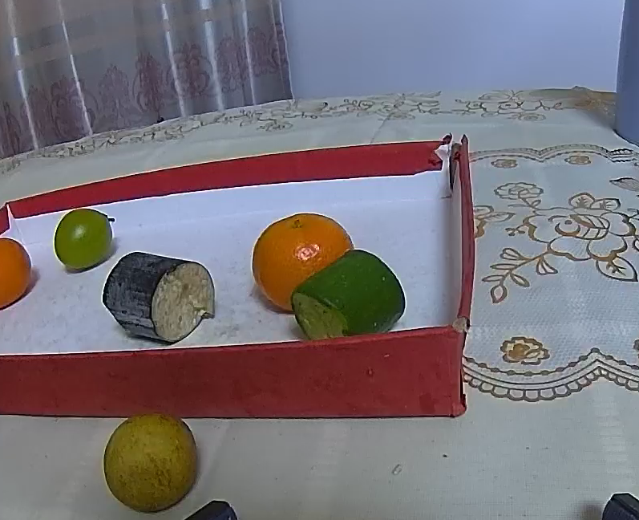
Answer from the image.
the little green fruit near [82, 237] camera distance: 32 cm
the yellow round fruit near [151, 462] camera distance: 16 cm
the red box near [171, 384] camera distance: 19 cm
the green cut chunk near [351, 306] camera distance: 20 cm
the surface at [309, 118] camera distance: 58 cm
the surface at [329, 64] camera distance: 129 cm
